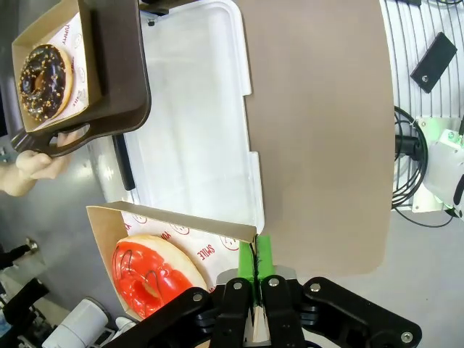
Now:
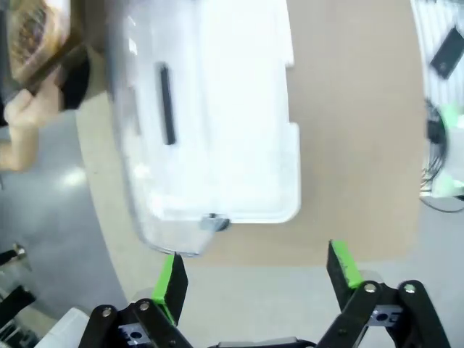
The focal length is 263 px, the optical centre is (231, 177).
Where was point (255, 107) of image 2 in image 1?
[219, 136]
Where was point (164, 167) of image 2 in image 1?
[145, 188]
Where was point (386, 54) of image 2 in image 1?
[351, 77]
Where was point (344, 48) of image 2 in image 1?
[305, 74]
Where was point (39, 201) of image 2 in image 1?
[49, 199]
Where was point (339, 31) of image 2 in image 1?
[300, 56]
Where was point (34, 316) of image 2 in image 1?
[48, 307]
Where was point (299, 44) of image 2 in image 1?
[259, 73]
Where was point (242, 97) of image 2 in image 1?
[207, 127]
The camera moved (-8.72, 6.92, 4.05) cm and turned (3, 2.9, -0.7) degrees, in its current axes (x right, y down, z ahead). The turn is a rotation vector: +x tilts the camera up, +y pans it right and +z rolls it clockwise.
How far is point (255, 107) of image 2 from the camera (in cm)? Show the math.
Same point in image 1: (219, 136)
Lens distortion: small
With the camera's turn undone = (219, 136) rotated by (-3, -2.9, 0.7) degrees = (206, 150)
Disparity in x = 206 - 255 = -49 px
Pixels from centre = 206 - 231 = -25 px
Depth = (focal length * move right - pixels from centre * move ahead) / disparity = (263 * (-8.72) - (-25) * 4.05) / (-49) = (-2293.36 - (-101.25)) / (-49) = -2192.11 / (-49) = 44.7 cm
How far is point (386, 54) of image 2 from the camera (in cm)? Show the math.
Same point in image 1: (351, 77)
Lens distortion: too large to triangulate
Depth: about 36.7 cm
